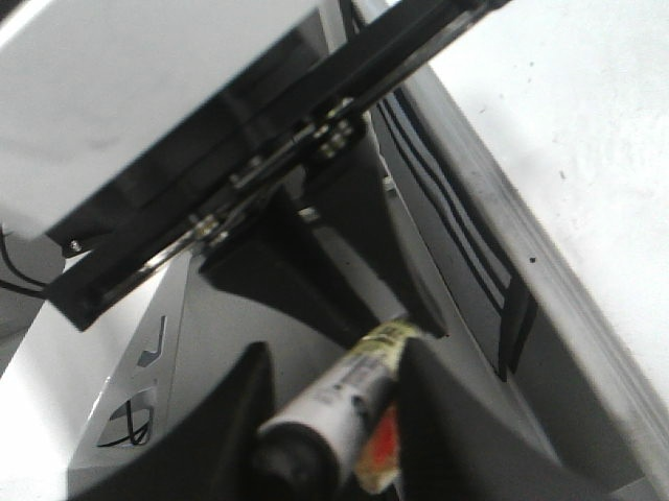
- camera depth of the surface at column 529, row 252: 0.233 m
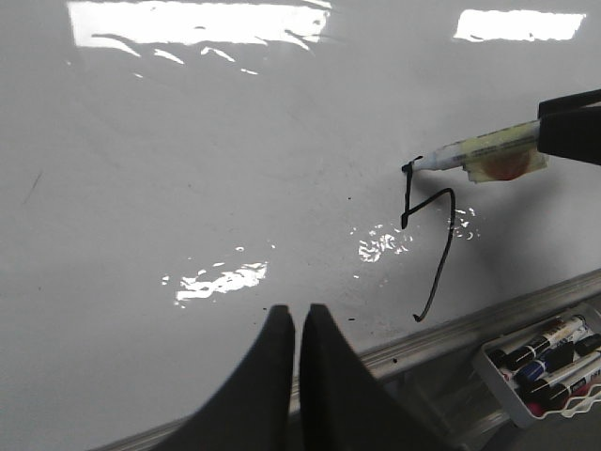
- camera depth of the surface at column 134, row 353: 0.219 m
